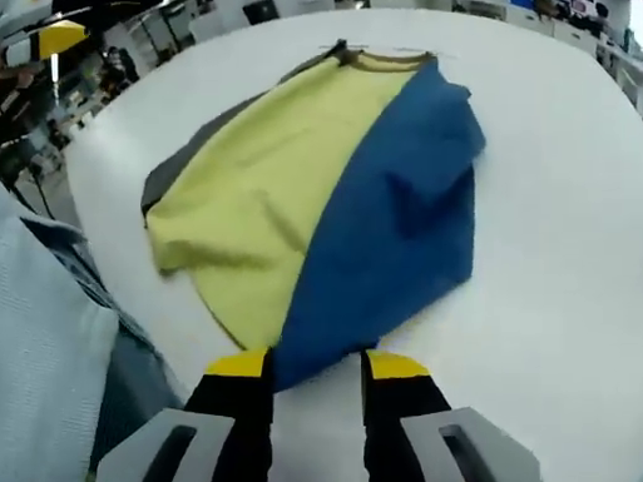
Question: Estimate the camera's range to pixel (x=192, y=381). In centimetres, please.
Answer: 14.4 centimetres

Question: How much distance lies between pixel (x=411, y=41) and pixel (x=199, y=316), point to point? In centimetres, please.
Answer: 57.6 centimetres

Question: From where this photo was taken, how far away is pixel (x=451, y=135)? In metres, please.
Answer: 0.175 metres

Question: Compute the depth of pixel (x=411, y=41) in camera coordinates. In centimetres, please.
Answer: 40.2 centimetres

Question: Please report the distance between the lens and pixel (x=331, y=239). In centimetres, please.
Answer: 14.9 centimetres

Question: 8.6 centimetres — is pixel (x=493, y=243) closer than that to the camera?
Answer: no

